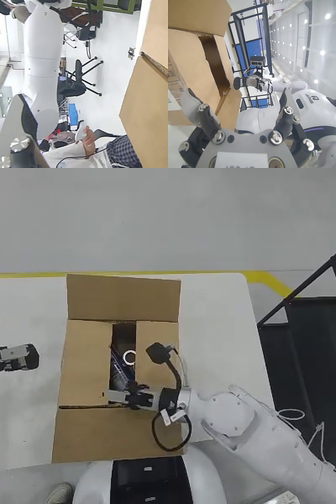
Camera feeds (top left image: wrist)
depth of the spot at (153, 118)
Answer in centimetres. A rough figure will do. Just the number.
22
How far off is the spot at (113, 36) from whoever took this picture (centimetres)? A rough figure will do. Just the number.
244
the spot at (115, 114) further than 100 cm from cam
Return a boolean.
True
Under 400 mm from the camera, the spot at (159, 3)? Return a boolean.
True
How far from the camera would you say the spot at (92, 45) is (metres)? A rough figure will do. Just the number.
3.54
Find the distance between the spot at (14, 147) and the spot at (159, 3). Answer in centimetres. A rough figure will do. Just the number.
21
